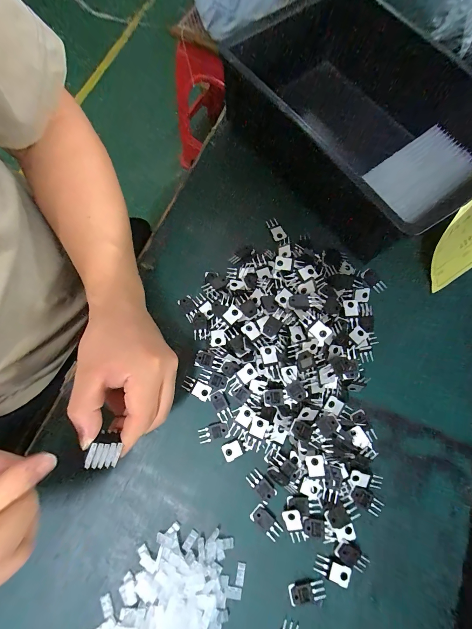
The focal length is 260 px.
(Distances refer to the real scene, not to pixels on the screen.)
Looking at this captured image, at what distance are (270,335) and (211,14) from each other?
0.941 metres

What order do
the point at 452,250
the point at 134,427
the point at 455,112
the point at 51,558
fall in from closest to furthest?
the point at 134,427 < the point at 51,558 < the point at 452,250 < the point at 455,112

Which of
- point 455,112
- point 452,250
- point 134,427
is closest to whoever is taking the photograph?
point 134,427

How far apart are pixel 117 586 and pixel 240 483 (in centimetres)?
13.7

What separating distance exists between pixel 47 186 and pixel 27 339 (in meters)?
0.166

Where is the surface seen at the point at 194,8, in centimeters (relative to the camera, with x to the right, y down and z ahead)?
(-11.6, -85.3, 73.6)

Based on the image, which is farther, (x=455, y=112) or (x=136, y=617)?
(x=455, y=112)

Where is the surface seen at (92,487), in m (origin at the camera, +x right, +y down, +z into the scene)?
(-0.139, 0.168, 0.256)

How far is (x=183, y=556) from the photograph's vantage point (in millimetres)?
237

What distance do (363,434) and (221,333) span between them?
173mm

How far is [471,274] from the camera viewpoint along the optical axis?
0.318m

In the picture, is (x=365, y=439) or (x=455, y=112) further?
(x=455, y=112)

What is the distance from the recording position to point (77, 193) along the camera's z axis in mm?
258

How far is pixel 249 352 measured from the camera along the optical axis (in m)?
0.265

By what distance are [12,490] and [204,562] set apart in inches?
6.95

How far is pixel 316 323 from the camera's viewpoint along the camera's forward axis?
0.828 feet

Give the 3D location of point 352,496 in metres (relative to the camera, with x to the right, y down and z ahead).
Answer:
(0.110, 0.173, 0.251)

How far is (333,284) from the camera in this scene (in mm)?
284

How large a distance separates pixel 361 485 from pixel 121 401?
0.793ft

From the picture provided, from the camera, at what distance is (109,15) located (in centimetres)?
132.3

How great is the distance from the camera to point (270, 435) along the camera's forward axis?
10.06 inches

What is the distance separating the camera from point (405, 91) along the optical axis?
1.270ft

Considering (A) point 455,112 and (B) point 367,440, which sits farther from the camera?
(A) point 455,112
